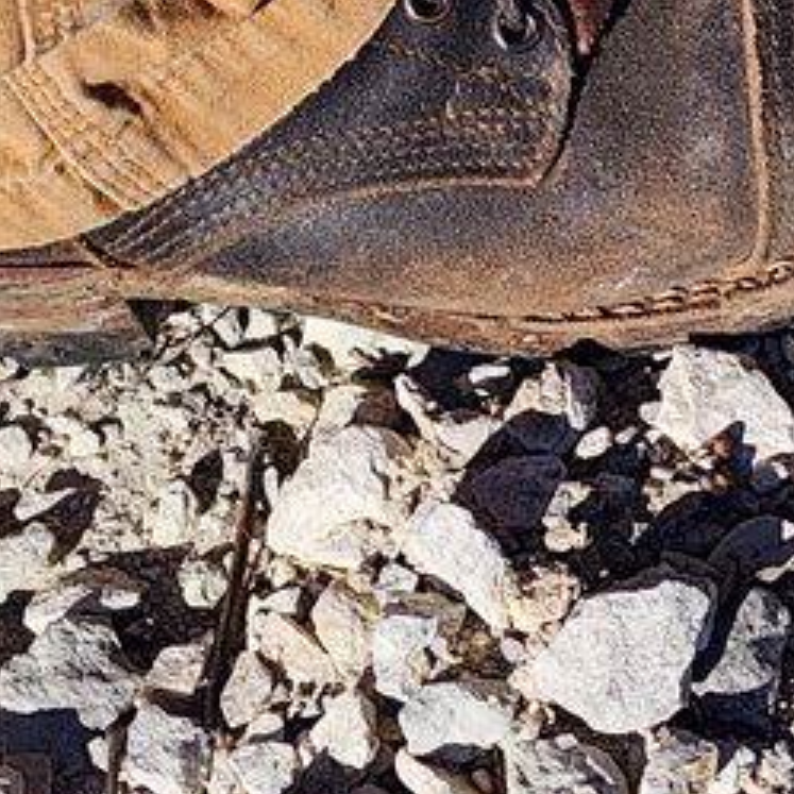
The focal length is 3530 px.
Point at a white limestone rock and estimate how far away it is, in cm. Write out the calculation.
Position in the image: (626, 652)
Edges: (556, 703), (712, 591)
Span in the image = √((712 - 556)² + (703 - 591)²) = 192 px
True span ≈ 4.1 cm
Distance = focal length · true span / span in the image = 3530 · 4.1 / 192 = 75.4 cm
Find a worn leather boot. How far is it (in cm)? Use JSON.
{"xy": [617, 110], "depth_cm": 74.7}
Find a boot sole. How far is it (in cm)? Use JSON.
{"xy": [715, 307], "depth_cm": 77.4}
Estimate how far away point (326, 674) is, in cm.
78.0
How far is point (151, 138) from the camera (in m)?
0.710
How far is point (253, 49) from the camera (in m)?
0.710
